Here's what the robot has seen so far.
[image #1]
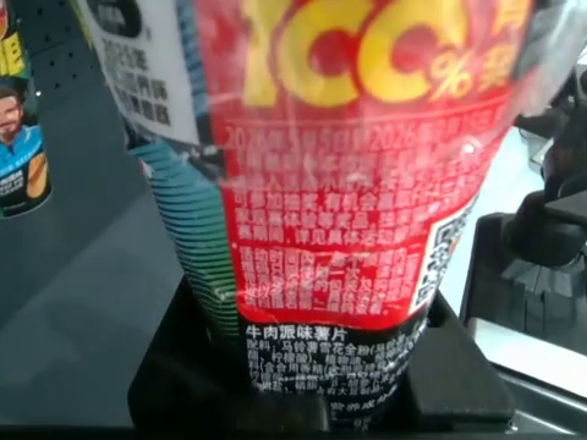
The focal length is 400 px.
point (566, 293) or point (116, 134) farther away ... Point (566, 293).
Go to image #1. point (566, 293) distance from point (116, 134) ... 0.51 m.
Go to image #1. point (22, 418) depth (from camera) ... 0.21 m.
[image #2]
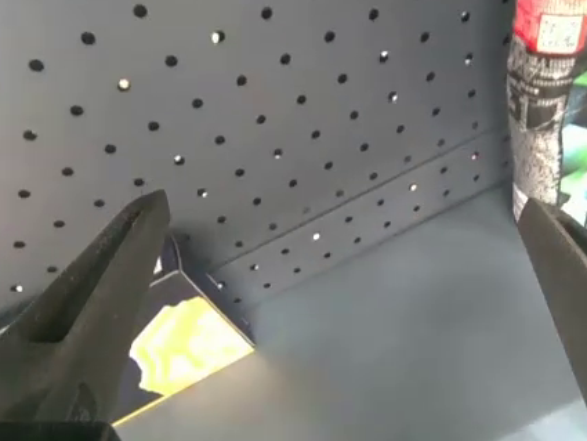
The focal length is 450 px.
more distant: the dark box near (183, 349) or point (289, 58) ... The dark box near (183, 349).
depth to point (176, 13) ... 0.17 m.
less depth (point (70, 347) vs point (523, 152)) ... Point (70, 347).
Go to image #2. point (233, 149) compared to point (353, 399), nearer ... Point (233, 149).
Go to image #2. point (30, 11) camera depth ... 0.16 m.
